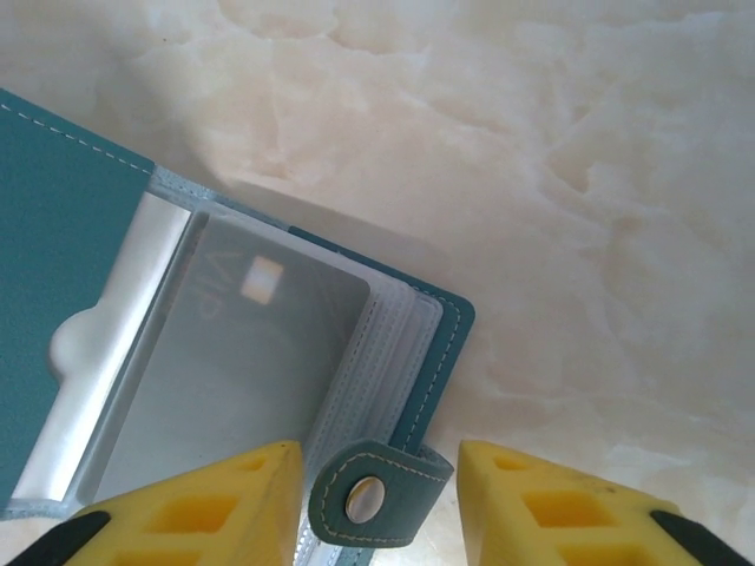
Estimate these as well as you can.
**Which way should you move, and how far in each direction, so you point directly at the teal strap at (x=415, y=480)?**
0.8 centimetres right / 0.8 centimetres down

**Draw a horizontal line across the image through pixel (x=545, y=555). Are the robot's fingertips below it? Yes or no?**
no

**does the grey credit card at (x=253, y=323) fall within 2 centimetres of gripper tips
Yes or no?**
no

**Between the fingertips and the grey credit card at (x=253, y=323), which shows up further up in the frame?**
the grey credit card at (x=253, y=323)

